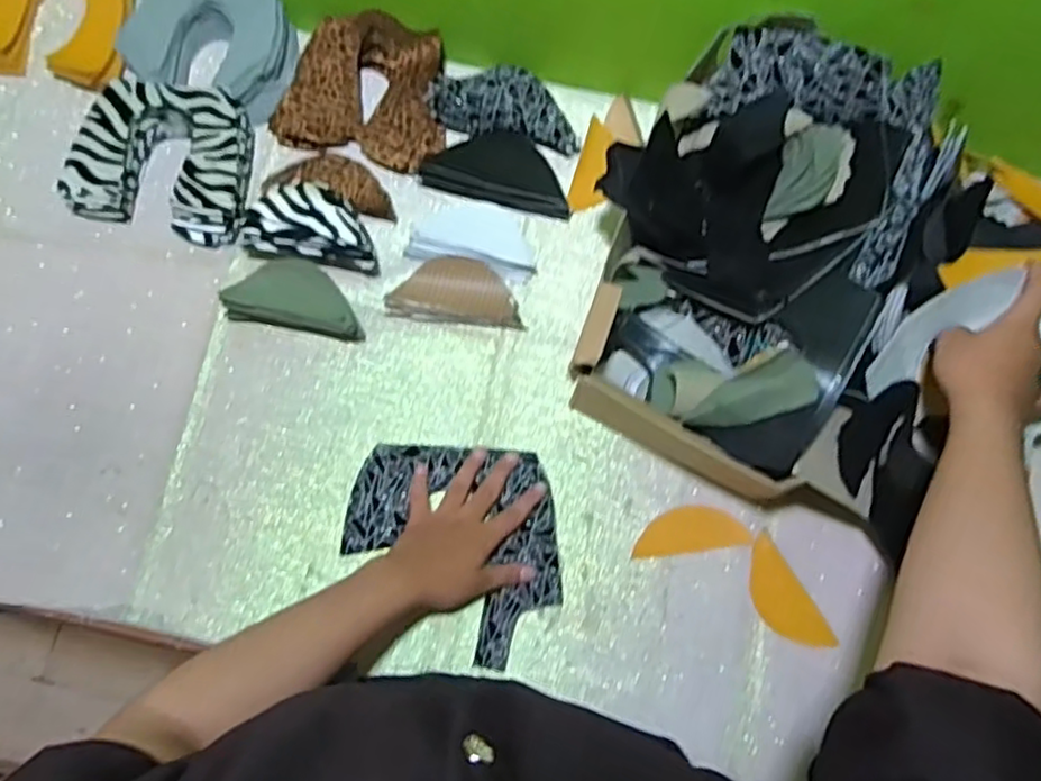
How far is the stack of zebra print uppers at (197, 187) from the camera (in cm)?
70.4
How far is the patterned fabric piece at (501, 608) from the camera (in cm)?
63.7
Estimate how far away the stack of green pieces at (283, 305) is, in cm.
66.6
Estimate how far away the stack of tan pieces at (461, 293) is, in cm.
69.6
